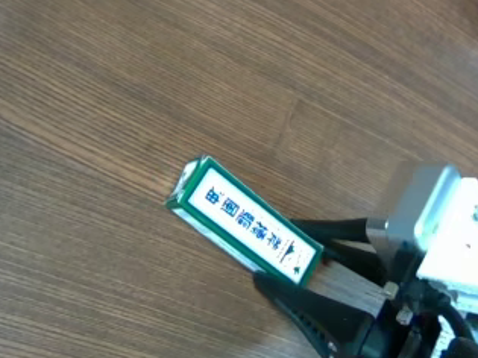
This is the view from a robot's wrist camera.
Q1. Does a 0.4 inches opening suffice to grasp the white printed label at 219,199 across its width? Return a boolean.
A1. false

